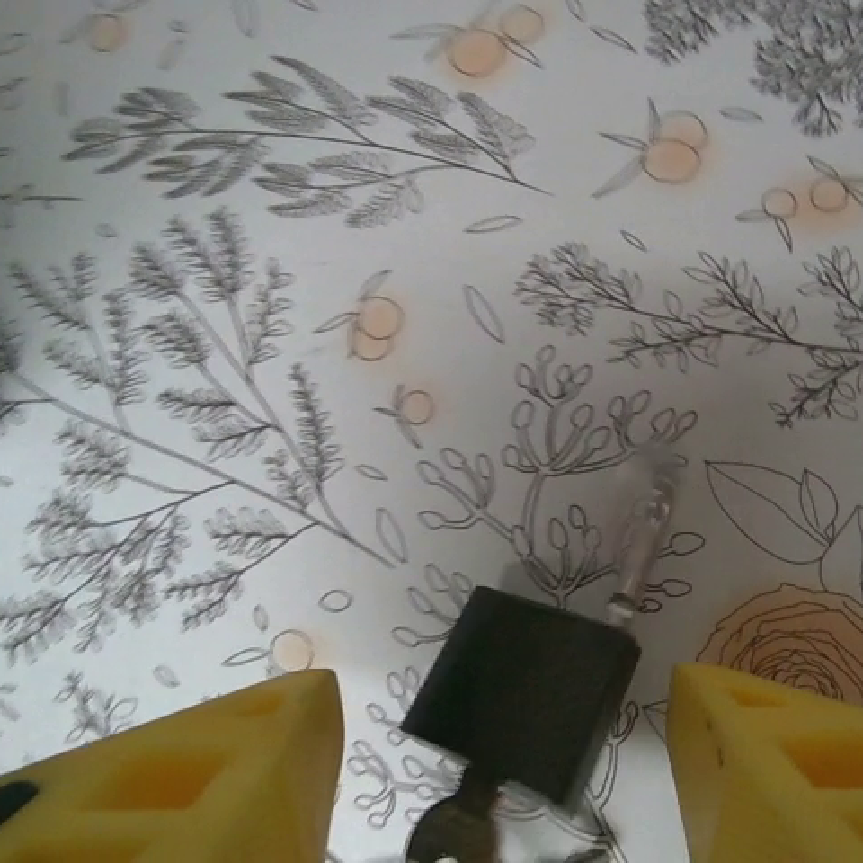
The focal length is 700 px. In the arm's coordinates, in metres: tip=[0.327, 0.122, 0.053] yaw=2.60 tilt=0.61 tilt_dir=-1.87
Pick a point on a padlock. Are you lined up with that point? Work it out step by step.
Padlock: at (524, 693)
Where the gripper would land, going straight down: (520, 676)
Error right in the picture ≈ 0.000 m
Error up in the picture ≈ -0.002 m
Picture right, in the arm's axes = (cos(yaw), sin(yaw)) = (cos(2.60), sin(2.60)) = (-0.857, 0.516)
Picture up, in the arm's axes = (-sin(yaw), cos(yaw)) = (-0.516, -0.857)
Move = error right * picture right + error up * picture up = 0.000 * (-0.857, 0.516) + (-0.002) * (-0.516, -0.857) = (0.001, 0.002) m
Goal = tip + move = (0.327, 0.122) + (0.001, 0.002) = (0.328, 0.124) m
Distance to move = sqrt(0.001^2 + 0.002^2) = 0.002 m
Lined up (within 0.02 m)? 0.002 < 0.02, so yes
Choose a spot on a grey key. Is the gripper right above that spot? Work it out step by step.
Grey key: at (453, 829)
Where the gripper would land, going straight down: (520, 676)
Error right in the picture ≈ -0.014 m
Error up in the picture ≈ -0.027 m
Picture right, in the arm's axes = (cos(yaw), sin(yaw)) = (cos(2.60), sin(2.60)) = (-0.857, 0.516)
Picture up, in the arm's axes = (-sin(yaw), cos(yaw)) = (-0.516, -0.857)
Move = error right * picture right + error up * picture up = -0.014 * (-0.857, 0.516) + (-0.027) * (-0.516, -0.857) = (0.026, 0.016) m
Goal = tip + move = (0.327, 0.122) + (0.026, 0.016) = (0.353, 0.138) m
Distance to move = sqrt(0.026^2 + 0.016^2) = 0.031 m
Lined up (within 0.02 m)? 0.031 >= 0.02, so no
